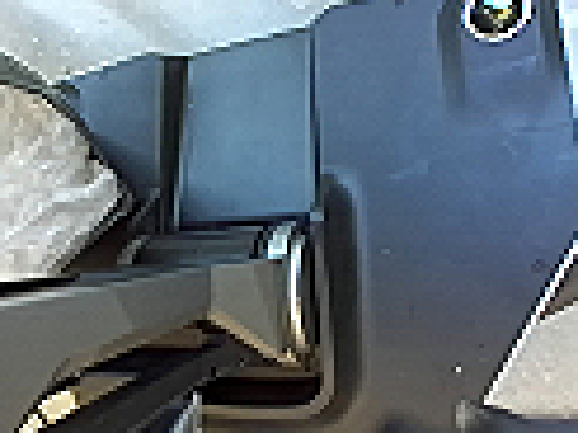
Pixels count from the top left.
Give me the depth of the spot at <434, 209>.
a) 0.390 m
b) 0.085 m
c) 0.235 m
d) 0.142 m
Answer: a
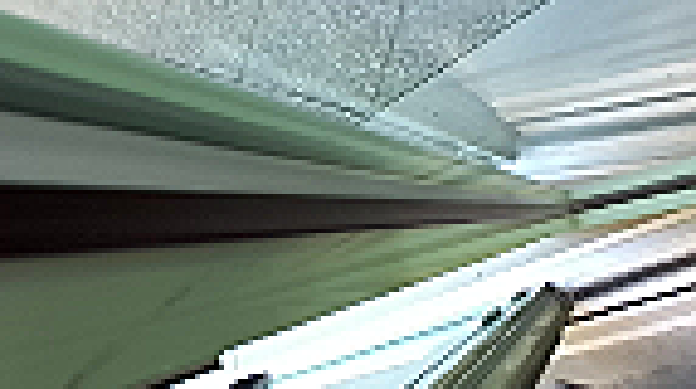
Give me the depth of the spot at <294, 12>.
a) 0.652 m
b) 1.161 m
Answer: b
